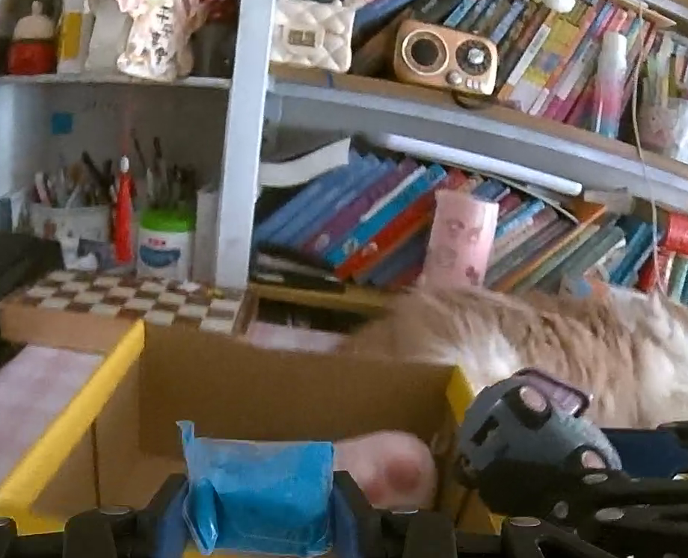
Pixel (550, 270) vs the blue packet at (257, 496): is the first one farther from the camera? yes
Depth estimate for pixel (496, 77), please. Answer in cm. 72.4 cm
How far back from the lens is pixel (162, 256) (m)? 0.755 m
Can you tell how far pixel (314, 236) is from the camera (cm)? 77.3 cm
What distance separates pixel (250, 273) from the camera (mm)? 731 mm
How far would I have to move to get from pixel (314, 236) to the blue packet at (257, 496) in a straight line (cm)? 66.2 cm
